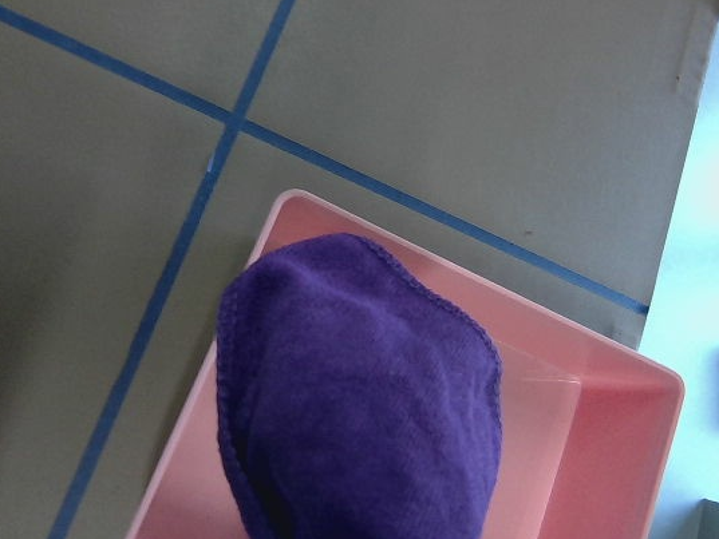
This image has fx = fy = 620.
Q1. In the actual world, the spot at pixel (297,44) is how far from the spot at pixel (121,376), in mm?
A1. 281 millimeters

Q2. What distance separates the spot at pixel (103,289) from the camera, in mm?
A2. 425 millimeters

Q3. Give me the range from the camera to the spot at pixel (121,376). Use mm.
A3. 422 millimeters

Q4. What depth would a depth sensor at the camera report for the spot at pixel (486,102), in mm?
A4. 539 millimeters

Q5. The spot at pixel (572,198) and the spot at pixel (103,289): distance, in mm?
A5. 396 millimeters

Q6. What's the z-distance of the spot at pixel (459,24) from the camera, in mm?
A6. 539 millimeters

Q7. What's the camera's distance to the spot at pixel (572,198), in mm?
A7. 556 millimeters

